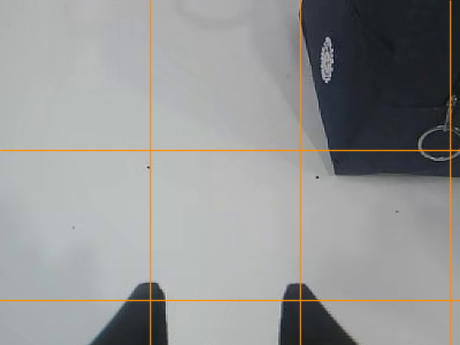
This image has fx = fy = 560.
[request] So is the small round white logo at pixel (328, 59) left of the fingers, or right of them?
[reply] Right
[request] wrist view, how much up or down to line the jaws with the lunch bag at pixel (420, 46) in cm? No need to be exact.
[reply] Up by 2 cm
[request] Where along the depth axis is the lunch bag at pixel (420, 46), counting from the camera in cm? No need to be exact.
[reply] 34 cm
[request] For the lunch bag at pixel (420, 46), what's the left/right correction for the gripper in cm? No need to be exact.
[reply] Right by 12 cm
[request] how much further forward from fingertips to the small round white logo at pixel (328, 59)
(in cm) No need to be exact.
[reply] 35 cm
